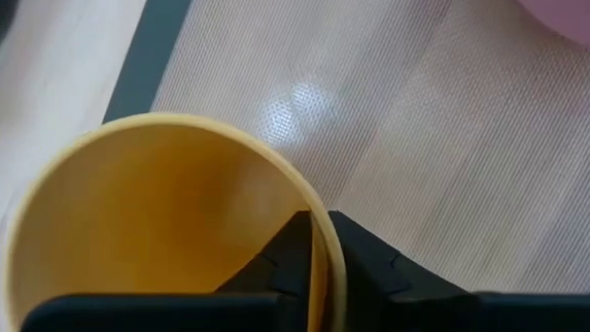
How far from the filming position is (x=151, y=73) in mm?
186

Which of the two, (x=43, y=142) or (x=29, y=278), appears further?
(x=43, y=142)

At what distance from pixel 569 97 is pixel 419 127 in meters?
0.069

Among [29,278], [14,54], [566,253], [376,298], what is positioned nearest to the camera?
[376,298]

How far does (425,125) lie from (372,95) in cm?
3.0

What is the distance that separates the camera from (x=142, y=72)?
0.187 meters

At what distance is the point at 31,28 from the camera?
0.643ft

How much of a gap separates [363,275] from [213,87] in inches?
5.65

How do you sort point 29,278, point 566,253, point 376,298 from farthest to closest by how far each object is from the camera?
point 566,253 > point 29,278 > point 376,298

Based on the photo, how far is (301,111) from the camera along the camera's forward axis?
0.176 meters

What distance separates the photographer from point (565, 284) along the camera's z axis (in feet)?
0.532

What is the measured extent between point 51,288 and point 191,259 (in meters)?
0.053

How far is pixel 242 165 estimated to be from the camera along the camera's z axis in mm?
143

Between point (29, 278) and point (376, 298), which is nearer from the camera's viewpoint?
point (376, 298)

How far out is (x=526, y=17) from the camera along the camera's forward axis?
0.159m

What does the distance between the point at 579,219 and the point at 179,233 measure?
185 mm

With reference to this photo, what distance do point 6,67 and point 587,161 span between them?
0.323 meters

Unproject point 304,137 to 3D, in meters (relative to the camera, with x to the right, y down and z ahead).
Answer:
(0.005, -0.015, 0.176)

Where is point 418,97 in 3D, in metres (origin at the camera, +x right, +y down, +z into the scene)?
(0.062, -0.034, 0.167)

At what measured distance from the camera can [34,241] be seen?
87 millimetres

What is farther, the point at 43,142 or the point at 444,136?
the point at 43,142

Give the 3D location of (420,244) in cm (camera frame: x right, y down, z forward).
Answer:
(6.4, 4.0, 17.1)

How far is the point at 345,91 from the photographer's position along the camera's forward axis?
0.172 metres
